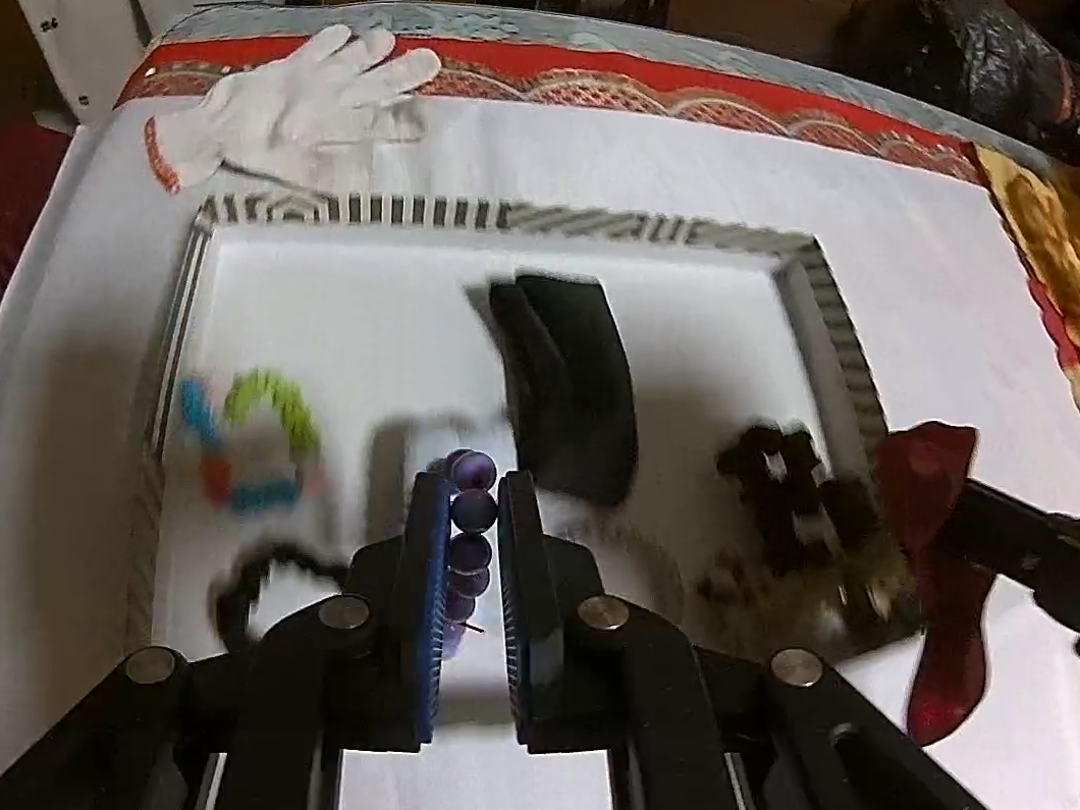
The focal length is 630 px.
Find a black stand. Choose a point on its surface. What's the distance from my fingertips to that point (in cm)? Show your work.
Where the fingertips would meet: at (476, 494), depth ≈ 13.1 cm
Black stand: at (569, 391), depth ≈ 25.8 cm
Ahead = object depth − fingertip depth = 25.8 − 13.1 = 12.7 cm
Right of the fingertips ≈ 3.8 cm
Down from the fingertips ≈ -0.9 cm
Straight-line distance = √(ahead² + right² + down²) = √(12.7² + 3.8² + (-0.9)²) = 13.3 cm
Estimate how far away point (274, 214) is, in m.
0.291
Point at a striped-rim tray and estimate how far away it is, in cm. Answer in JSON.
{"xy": [833, 320], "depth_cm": 30.1}
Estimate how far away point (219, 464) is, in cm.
24.7
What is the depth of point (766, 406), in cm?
29.9
